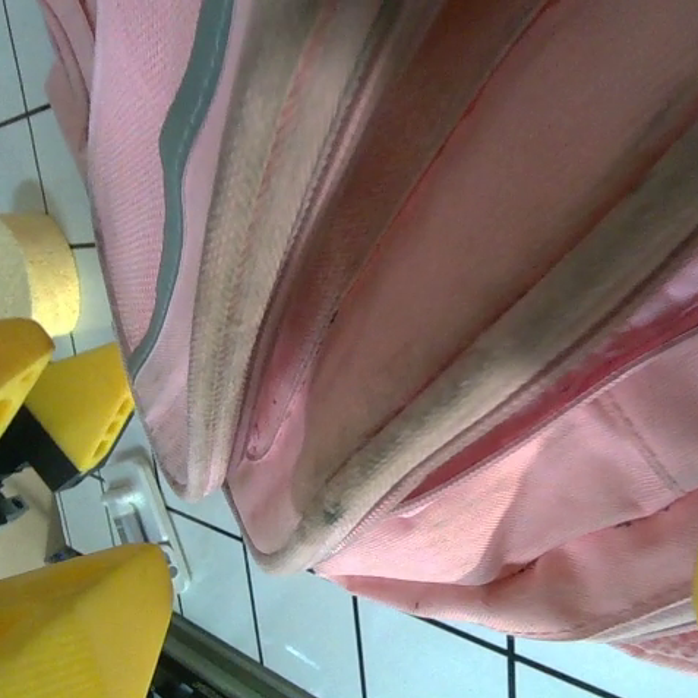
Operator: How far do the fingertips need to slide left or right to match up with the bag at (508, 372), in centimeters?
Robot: Right by 1.5 centimeters.
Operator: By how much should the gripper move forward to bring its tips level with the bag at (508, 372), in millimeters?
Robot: About 25 millimeters.
